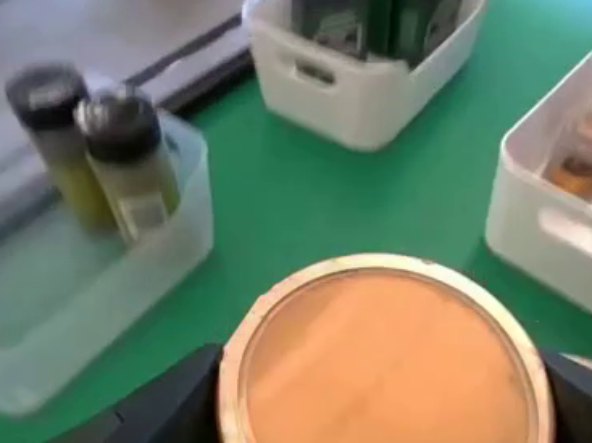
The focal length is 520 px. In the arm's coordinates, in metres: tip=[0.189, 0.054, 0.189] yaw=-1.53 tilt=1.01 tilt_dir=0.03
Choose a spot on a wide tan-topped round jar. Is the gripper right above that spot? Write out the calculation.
Wide tan-topped round jar: pixel (379, 390)
Where the gripper would land: (359, 372)
Offset right in the picture ~ 0.002 m
Offset up in the picture ~ -0.012 m
Picture right, in the arm's axes = (cos(yaw), sin(yaw)) = (cos(-1.53), sin(-1.53)) = (0.041, -0.999)
Picture up, in the arm's axes = (-sin(yaw), cos(yaw)) = (0.999, 0.041)
Move = offset right * picture right + offset up * picture up = 0.002 * (0.041, -0.999) + (-0.012) * (0.999, 0.041) = (-0.012, -0.002) m
New position = tip + move = (0.189, 0.054) + (-0.012, -0.002) = (0.177, 0.052) m
Length of the move = sqrt((-0.012)**2 + (-0.002)**2) = 0.012 m
Lined up (within 0.02 m)? 0.012 < 0.02, so yes
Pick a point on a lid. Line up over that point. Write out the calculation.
Lid: pixel (229, 429)
Where the gripper would land: (359, 372)
Offset right in the picture ~ -0.024 m
Offset up in the picture ~ -0.019 m
Picture right, in the arm's axes = (cos(yaw), sin(yaw)) = (cos(-1.53), sin(-1.53)) = (0.041, -0.999)
Picture up, in the arm's axes = (-sin(yaw), cos(yaw)) = (0.999, 0.041)
Move = offset right * picture right + offset up * picture up = -0.024 * (0.041, -0.999) + (-0.019) * (0.999, 0.041) = (-0.020, 0.023) m
New position = tip + move = (0.189, 0.054) + (-0.020, 0.023) = (0.169, 0.077) m
Length of the move = sqrt((-0.020)**2 + 0.023**2) = 0.030 m
Lined up already (within 0.02 m)? 0.030 >= 0.02, so no
